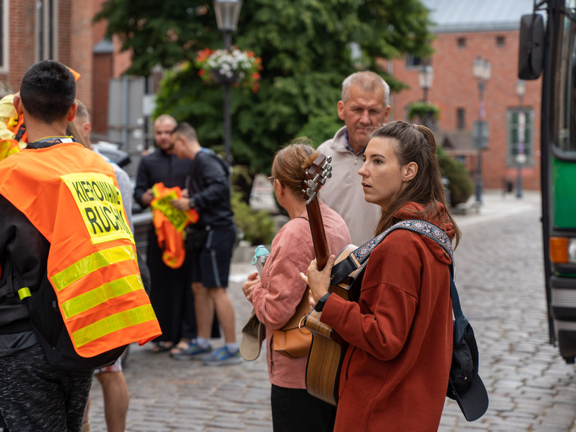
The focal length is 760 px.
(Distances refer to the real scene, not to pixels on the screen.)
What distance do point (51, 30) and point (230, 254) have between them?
52.6 ft

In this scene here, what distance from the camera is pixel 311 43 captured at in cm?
2138

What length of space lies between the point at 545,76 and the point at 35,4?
1730cm

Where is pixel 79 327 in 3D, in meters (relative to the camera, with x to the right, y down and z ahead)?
(-0.69, 0.37, 2.51)

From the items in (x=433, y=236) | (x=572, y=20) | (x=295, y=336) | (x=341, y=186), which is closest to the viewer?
(x=433, y=236)

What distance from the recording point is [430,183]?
245 centimetres

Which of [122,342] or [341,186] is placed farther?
[341,186]

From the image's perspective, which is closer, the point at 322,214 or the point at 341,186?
the point at 322,214

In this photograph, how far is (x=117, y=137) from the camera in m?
14.2

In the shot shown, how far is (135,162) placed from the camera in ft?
56.6

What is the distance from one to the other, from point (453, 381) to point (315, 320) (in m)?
0.49

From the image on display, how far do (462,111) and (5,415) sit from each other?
5215 cm

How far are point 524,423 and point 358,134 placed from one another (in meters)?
2.37

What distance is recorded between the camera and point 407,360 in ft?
7.50

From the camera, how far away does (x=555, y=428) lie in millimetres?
4807

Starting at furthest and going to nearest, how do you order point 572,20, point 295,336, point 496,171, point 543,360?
point 496,171, point 543,360, point 572,20, point 295,336

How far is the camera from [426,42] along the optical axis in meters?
24.8

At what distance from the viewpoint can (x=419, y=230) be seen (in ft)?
7.49

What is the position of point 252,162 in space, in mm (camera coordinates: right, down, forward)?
(-994, -1477, 20989)

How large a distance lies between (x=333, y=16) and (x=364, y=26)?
1133 mm

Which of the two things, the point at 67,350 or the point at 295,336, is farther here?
the point at 295,336

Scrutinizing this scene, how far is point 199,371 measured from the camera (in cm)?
641

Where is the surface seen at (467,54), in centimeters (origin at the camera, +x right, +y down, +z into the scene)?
(1235, -1115, 5207)
